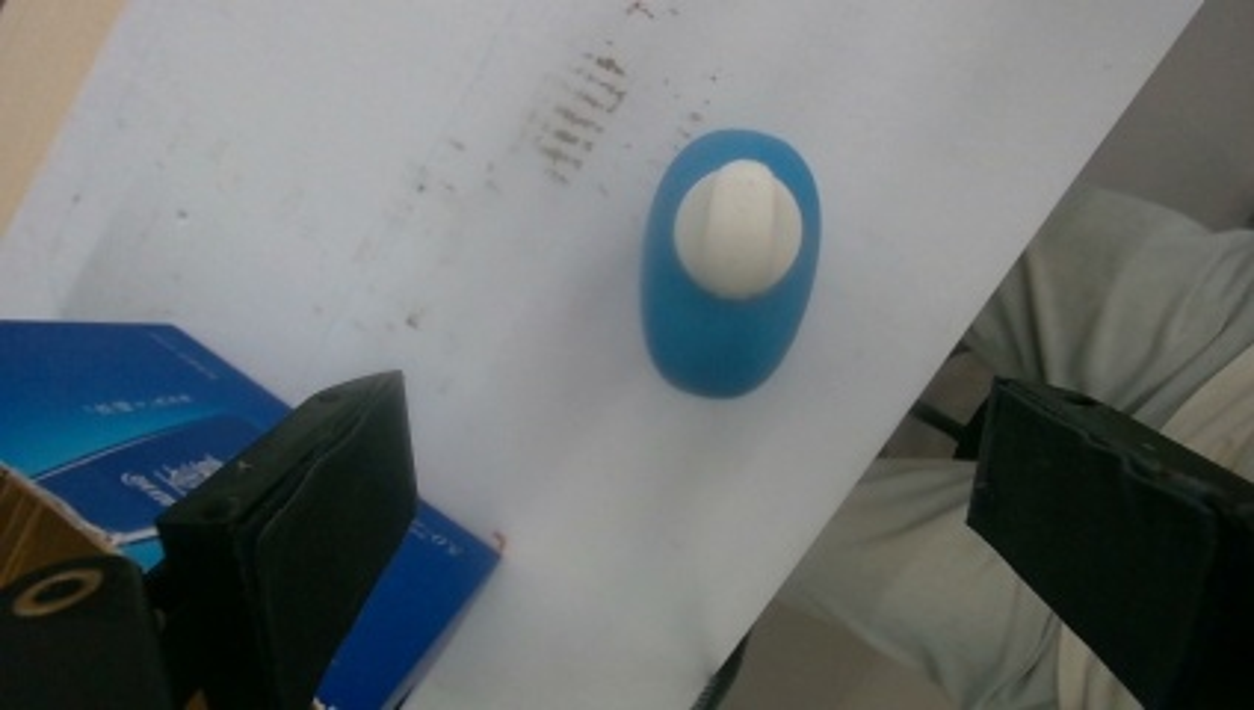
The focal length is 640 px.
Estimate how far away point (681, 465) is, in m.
0.36
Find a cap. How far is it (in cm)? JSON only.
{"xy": [737, 226], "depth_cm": 15.8}
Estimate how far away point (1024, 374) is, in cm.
50.0
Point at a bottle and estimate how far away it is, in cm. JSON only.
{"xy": [731, 267], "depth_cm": 16.3}
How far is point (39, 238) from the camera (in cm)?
38.9
